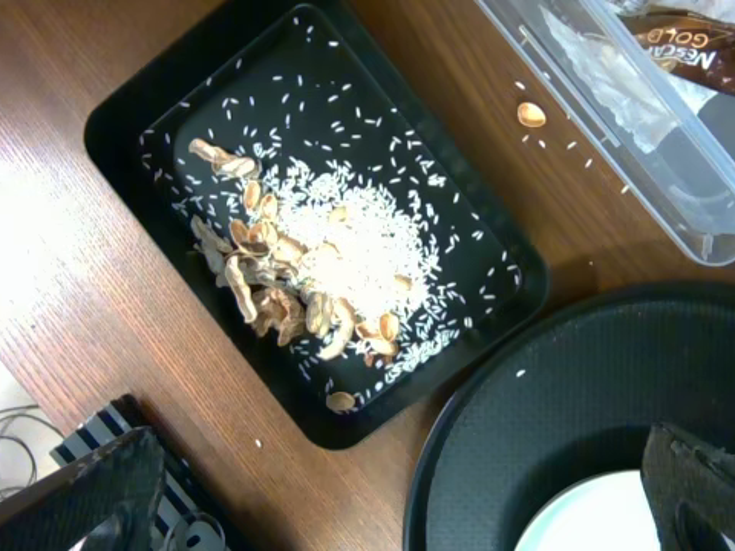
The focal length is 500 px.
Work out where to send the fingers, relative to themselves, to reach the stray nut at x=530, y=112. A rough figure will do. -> Right: 9 cm; up: 2 cm; forward: 29 cm.
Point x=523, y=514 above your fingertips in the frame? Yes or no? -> No.
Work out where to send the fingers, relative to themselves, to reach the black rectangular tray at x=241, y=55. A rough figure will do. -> Left: 12 cm; up: 6 cm; forward: 31 cm.
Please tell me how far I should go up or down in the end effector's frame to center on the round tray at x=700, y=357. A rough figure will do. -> Down: 13 cm.
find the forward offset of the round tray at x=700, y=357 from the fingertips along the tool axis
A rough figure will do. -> 22 cm.
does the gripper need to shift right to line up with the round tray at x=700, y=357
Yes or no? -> Yes.
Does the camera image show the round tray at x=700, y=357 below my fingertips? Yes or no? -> No.
